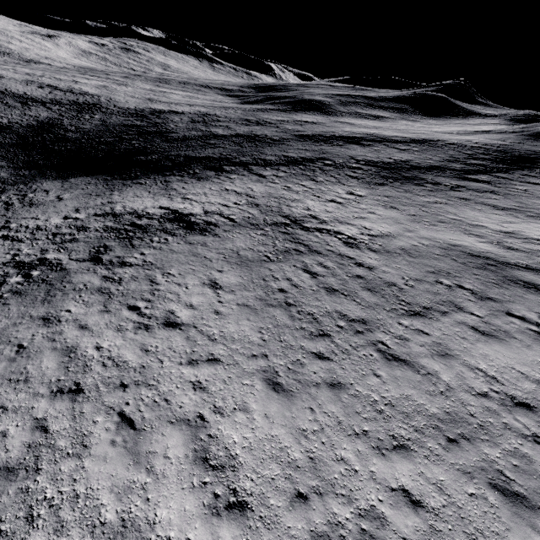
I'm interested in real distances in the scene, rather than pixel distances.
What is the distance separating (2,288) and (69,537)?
44.2ft

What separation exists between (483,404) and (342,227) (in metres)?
13.3

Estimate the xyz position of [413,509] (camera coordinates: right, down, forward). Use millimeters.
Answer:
(3039, 5053, 5703)

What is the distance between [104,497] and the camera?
5871 mm

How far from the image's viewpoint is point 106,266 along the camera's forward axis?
15336mm

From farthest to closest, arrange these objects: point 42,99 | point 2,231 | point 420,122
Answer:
1. point 420,122
2. point 42,99
3. point 2,231

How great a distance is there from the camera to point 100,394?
8102 millimetres

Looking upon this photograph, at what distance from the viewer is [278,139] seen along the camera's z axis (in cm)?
4725

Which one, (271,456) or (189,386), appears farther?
(189,386)

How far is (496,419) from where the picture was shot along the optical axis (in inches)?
291

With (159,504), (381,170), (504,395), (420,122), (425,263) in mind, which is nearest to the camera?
(159,504)

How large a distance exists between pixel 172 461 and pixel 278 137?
168 feet

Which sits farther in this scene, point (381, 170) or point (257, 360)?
point (381, 170)

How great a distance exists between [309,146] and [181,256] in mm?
34977

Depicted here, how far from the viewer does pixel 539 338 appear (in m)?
10.1

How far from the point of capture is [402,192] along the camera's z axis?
26016mm

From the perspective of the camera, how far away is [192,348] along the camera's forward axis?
965cm

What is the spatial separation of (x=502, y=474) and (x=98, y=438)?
9876 millimetres

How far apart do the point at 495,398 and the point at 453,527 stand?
4095 mm

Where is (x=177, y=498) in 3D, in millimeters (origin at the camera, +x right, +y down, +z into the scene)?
(-2002, 4946, 5852)

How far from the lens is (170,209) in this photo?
23516 millimetres

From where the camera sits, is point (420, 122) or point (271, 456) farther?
point (420, 122)

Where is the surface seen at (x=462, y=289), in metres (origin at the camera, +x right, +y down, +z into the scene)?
(9.08, 0.93, 12.72)
